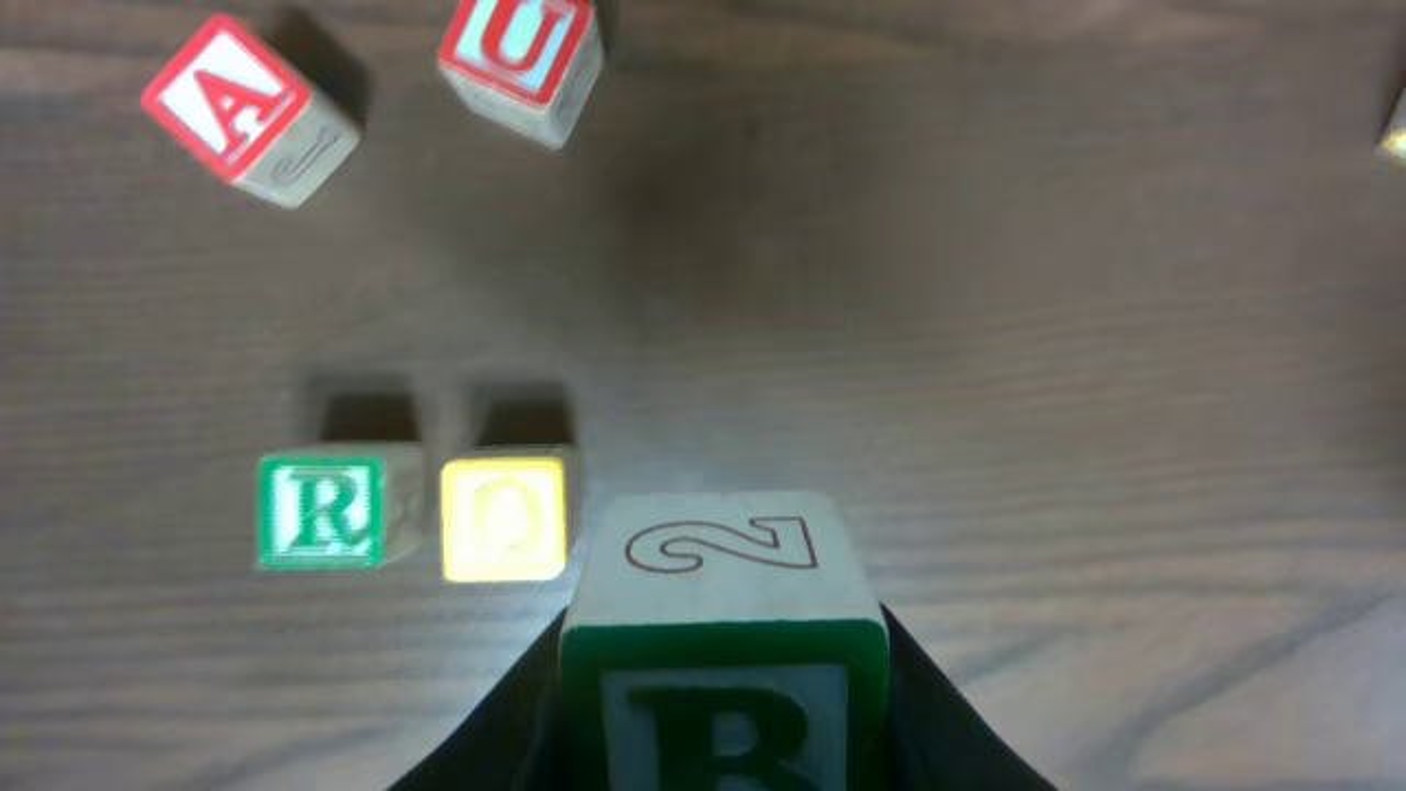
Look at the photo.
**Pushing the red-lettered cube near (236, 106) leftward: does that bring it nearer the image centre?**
No

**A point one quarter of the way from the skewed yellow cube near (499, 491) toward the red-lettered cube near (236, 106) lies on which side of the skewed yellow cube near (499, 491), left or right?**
Left

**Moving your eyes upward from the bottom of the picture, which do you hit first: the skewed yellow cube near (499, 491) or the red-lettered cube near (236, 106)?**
The skewed yellow cube

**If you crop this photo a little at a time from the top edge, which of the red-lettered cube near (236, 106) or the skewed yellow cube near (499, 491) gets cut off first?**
The red-lettered cube

